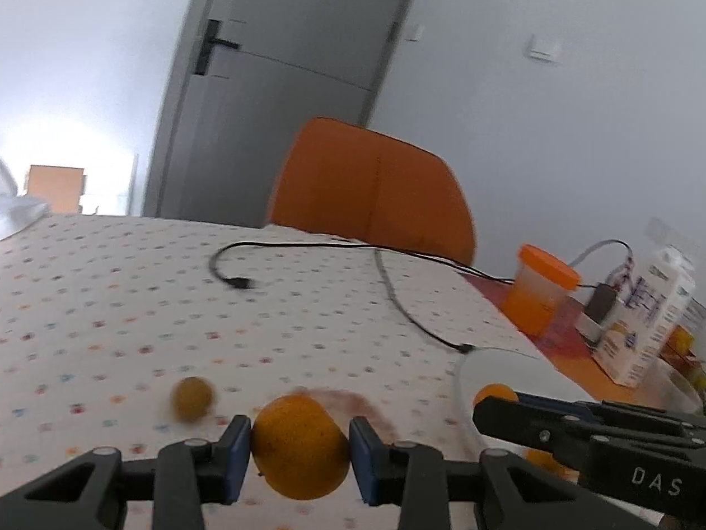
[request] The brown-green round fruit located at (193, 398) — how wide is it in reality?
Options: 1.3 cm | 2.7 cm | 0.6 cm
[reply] 2.7 cm
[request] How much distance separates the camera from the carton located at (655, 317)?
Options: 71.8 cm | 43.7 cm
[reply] 43.7 cm
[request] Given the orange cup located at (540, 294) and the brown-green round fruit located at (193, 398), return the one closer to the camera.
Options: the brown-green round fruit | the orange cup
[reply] the brown-green round fruit
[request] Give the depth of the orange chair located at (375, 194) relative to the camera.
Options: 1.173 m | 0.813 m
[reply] 0.813 m
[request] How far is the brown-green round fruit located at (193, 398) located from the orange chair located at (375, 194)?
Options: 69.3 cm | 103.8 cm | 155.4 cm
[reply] 69.3 cm
